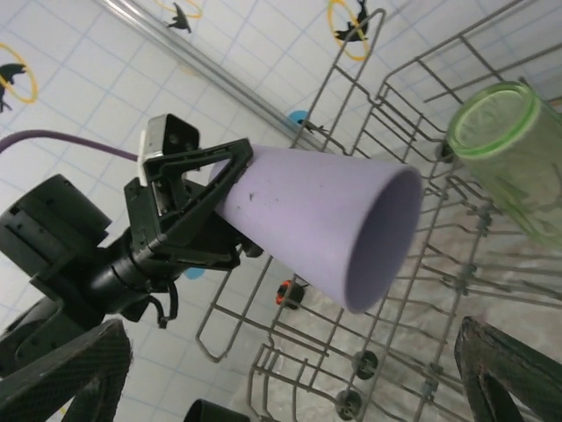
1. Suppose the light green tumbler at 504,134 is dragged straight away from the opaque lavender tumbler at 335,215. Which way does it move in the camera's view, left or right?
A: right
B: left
A
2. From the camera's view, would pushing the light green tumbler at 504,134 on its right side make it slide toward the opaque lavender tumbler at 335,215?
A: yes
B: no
A
